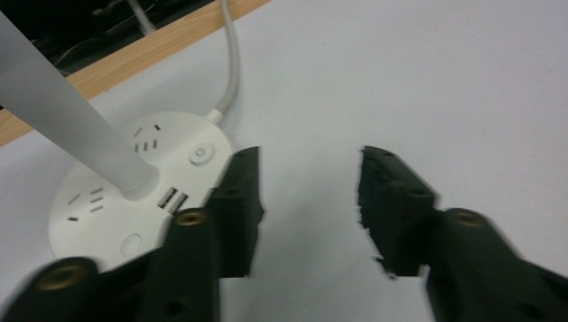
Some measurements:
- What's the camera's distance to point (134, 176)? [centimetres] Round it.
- 16 centimetres
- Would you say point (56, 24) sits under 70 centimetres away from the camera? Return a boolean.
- false
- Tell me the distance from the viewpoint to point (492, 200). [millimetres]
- 162 millimetres
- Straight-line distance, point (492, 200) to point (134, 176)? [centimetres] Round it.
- 20 centimetres
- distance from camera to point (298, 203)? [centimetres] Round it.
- 18 centimetres
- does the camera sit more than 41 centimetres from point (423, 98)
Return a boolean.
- false
